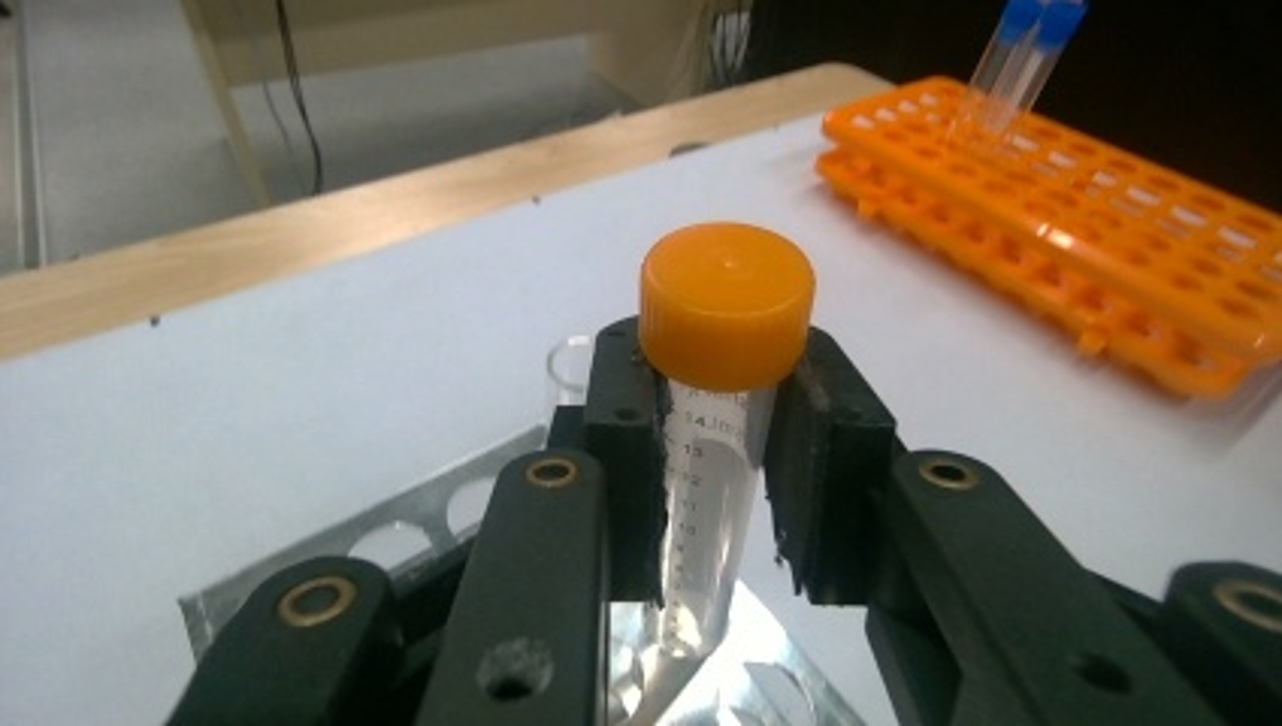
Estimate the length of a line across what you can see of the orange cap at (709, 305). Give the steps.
Physical size ≈ 2.3 cm
Opposite edges: (643, 302), (812, 312)
Size in the image = sqrt((812 - 643)^2 + (312 - 302)^2) = 169 px
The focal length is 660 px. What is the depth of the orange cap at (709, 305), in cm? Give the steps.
Depth = focal length * physical size / size in the image = 660 * 2.3 / 169 = 9.0 cm
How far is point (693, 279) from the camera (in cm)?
9.1
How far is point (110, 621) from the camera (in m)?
0.200
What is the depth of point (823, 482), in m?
0.080
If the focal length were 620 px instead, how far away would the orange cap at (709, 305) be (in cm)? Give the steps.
Depth = focal length * physical size / size in the image = 620 * 2.3 / 169 = 8.4 cm
